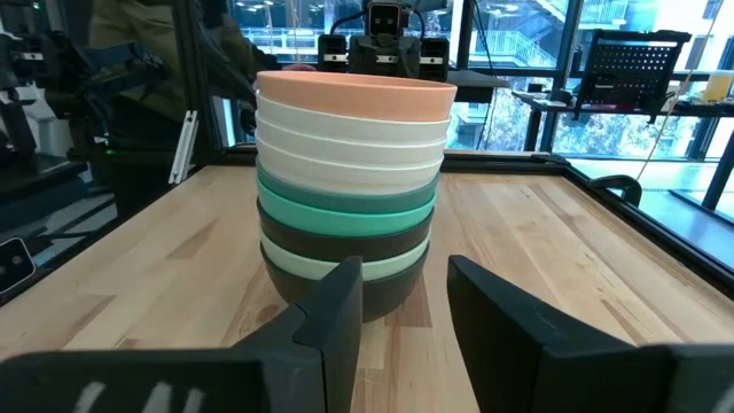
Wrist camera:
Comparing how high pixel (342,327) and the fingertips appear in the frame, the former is lower.
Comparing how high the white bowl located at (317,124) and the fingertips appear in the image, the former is higher.
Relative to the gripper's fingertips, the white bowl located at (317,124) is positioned 45 millimetres left, 23 millimetres up and 136 millimetres forward.
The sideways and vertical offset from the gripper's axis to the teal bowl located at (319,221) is 47 millimetres left and 43 millimetres down.
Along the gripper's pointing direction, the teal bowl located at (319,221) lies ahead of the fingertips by 139 millimetres.
